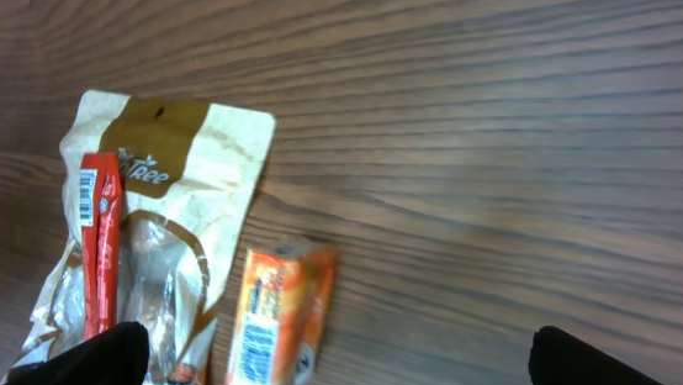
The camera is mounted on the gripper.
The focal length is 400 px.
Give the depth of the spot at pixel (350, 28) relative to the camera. 21.1 centimeters.
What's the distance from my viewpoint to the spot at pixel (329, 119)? 21.4 centimeters.
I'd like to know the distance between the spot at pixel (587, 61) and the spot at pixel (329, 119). 12.1 centimeters.
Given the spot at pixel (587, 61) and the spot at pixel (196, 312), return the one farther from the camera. The spot at pixel (196, 312).
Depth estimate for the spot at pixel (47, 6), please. 29.9 centimeters.
